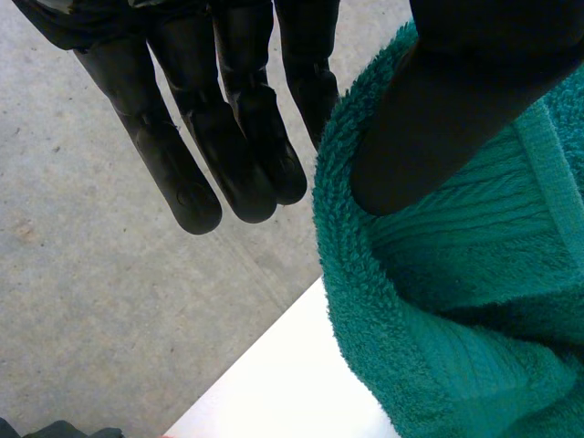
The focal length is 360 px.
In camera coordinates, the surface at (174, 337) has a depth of 64.2 cm.
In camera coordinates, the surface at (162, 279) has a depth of 64.3 cm.
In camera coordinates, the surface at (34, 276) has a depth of 56.4 cm.
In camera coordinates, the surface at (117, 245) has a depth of 61.7 cm.
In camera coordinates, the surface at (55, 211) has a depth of 58.4 cm.
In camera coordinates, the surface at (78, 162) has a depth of 60.4 cm.
